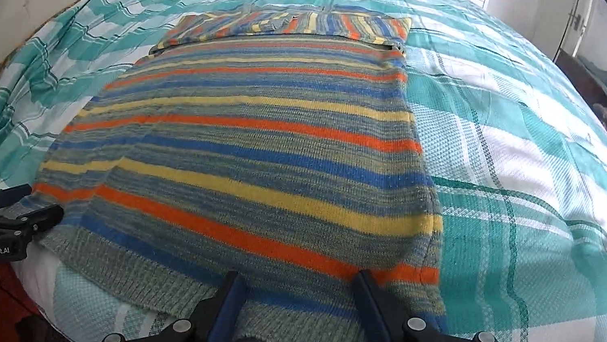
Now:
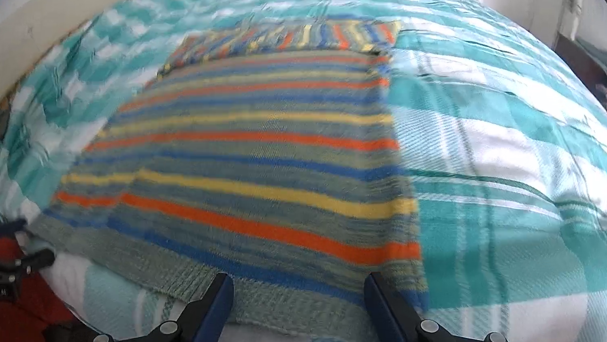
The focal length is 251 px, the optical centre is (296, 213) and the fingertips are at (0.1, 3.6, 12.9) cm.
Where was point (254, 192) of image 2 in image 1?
[254, 195]
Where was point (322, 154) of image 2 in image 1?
[336, 153]
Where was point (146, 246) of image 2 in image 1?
[125, 255]
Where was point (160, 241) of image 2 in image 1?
[141, 249]
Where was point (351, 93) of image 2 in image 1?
[366, 85]
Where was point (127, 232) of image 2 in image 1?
[105, 235]
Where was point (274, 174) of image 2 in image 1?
[279, 175]
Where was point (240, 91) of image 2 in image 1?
[239, 73]
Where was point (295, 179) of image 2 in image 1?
[303, 183]
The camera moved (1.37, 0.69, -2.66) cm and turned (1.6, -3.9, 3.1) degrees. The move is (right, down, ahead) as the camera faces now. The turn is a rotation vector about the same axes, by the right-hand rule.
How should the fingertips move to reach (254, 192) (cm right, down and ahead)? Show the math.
Same point in image 1: (254, 195)
Lens distortion: small
Without the rotation = (254, 195) rotated by (-1.6, 3.9, -3.1) degrees = (271, 204)
Disparity in x = 271 − 254 = 17 px
Pixels from centre = 271 − 296 = -25 px
Depth = (focal length × move right − pixels from centre × move ahead) / disparity = (251 × 1.37 − (-25) × (-2.66)) / 17 = (343.87 − 66.5) / 17 = 277.37 / 17 = 16.3 cm
Right of the camera = (x − centre x) × depth / focal length = (254 − 296) × 16.3 / 251 = -2.7 cm
Down from the camera = (y − centre y) × depth / focal length = (192 − 213) × 16.3 / 251 = -1.4 cm
From the fingertips = (right, down, depth) − fingertips = (-2.7, -1.4, 16.3) − (0.1, 3.6, 12.9) = (-2.8, -5.0, 3.4) cm
Between the fingers? no
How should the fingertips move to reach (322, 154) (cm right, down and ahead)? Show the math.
Same point in image 1: (336, 153)
Lens distortion: small
Without the rotation = (336, 153) rotated by (-1.6, 3.9, -3.1) degrees = (350, 157)
Disparity in x = 350 − 322 = 28 px
Pixels from centre = 350 − 296 = 54 px
Depth = (focal length × move right − pixels from centre × move ahead) / disparity = (251 × 1.37 − 54 × (-2.66)) / 28 = (343.87 − (-143.64)) / 28 = 487.51 / 28 = 17.4 cm
Right of the camera = (x − centre x) × depth / focal length = (322 − 296) × 17.4 / 251 = 1.8 cm
Down from the camera = (y − centre y) × depth / focal length = (154 − 213) × 17.4 / 251 = -4.1 cm
From the fingertips = (right, down, depth) − fingertips = (1.8, -4.1, 17.4) − (0.1, 3.6, 12.9) = (1.7, -7.7, 4.5) cm
Between the fingers? no
